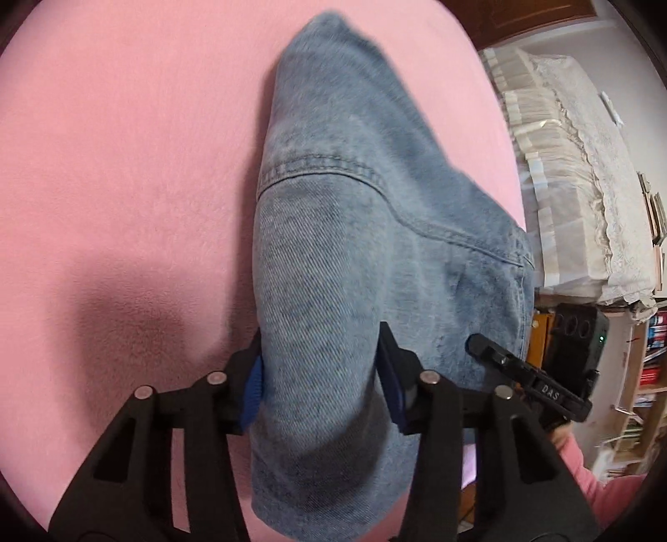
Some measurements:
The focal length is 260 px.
Question: Which of the two, the spot at pixel (343, 184) or the spot at pixel (484, 252), is further from the camera?
Answer: The spot at pixel (484, 252) is further.

Question: Estimate the distance from the camera to the spot at pixel (292, 470). (in millimeters)
Answer: It's about 85 millimeters away.

Question: what is distance of the spot at pixel (448, 343) to the camera
(in millimeters)
Answer: I'd estimate 216 millimeters.

Question: Let me know the depth of the spot at pixel (286, 311). (in millimeters)
Answer: Maybe 95 millimeters.

Question: How far is it from the spot at pixel (448, 343) over to the spot at pixel (153, 176) (millimeters)?
Answer: About 264 millimeters, straight-line.

Question: depth check: the spot at pixel (153, 176) vs the spot at pixel (545, 237), which is farther
Answer: The spot at pixel (545, 237) is further.

